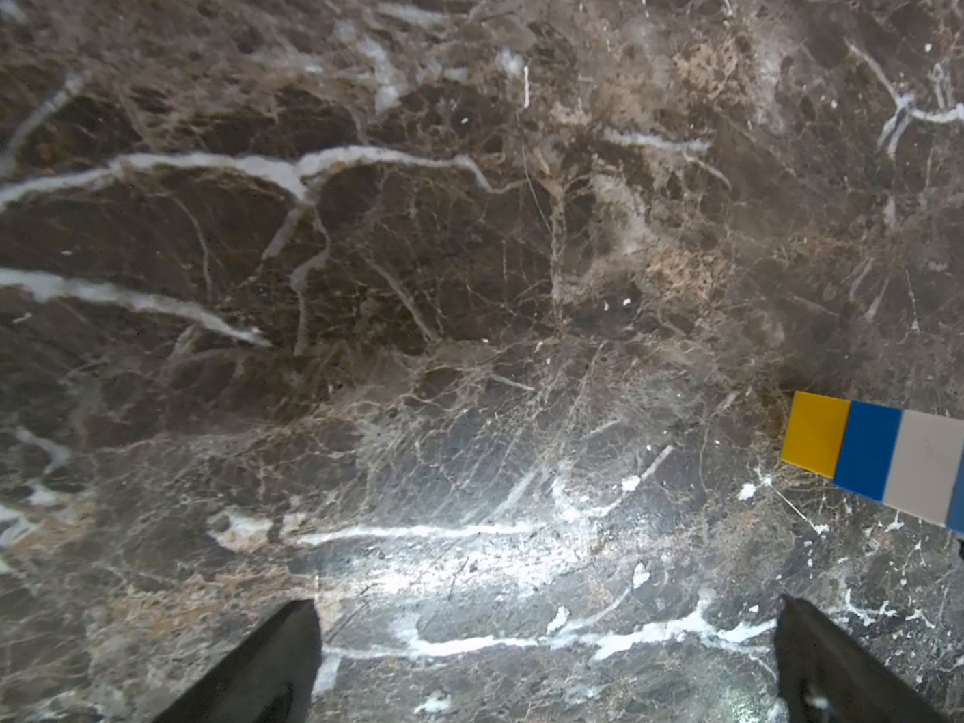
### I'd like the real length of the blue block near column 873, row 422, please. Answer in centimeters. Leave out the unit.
3.2

